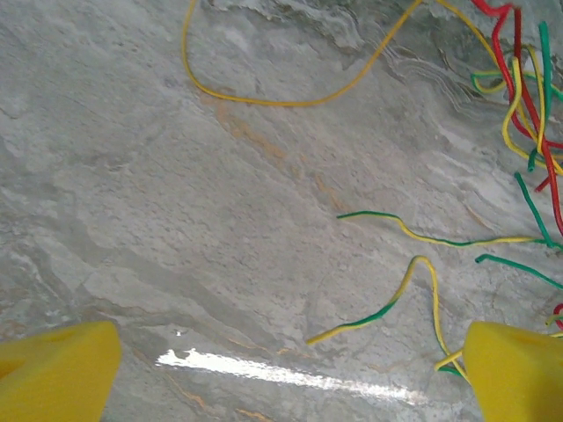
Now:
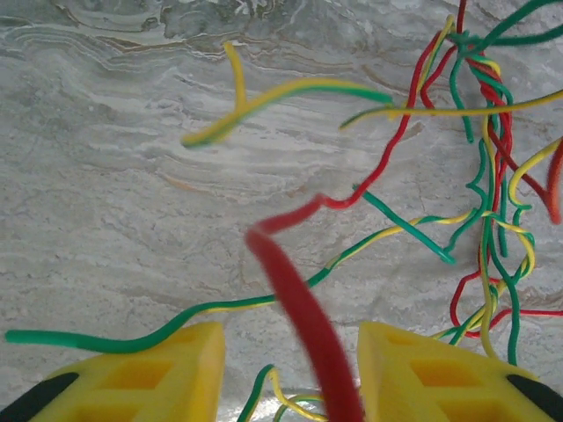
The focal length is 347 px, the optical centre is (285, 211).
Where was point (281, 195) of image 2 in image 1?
[541, 253]
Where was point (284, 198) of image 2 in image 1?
[542, 255]
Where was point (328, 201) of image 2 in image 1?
out of view
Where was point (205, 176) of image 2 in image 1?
[494, 217]
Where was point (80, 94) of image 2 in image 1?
[432, 123]
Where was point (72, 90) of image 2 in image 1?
[428, 118]
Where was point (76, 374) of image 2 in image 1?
on the gripper
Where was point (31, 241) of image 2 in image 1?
[369, 221]
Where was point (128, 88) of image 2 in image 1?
[465, 130]
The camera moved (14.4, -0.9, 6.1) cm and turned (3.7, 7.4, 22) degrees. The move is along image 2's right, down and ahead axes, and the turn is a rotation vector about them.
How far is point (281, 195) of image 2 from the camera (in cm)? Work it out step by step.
In image 1: (541, 253)
Lens distortion: small
Without the rotation = (541, 253) rotated by (-3.7, -7.4, -22) degrees = (480, 188)
Parallax in x = 480 - 281 = 199 px
Pixels from centre = 480 - 285 = 195 px
Depth = (focal length * move right - pixels from centre * move ahead) / parallax = (347 * 14.4 - 195 * 6.1) / 199 = (4996.8 - 1189.5) / 199 = 3807.3 / 199 = 19.1 cm
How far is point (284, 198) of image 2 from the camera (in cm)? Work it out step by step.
In image 1: (542, 255)
Lens distortion: small
Without the rotation = (542, 255) rotated by (-3.7, -7.4, -22) degrees = (481, 189)
Parallax in x = 481 - 284 = 197 px
Pixels from centre = 481 - 285 = 196 px
Depth = (focal length * move right - pixels from centre * move ahead) / parallax = (347 * 14.4 - 196 * 6.1) / 197 = (4996.8 - 1195.6) / 197 = 3801.2 / 197 = 19.3 cm
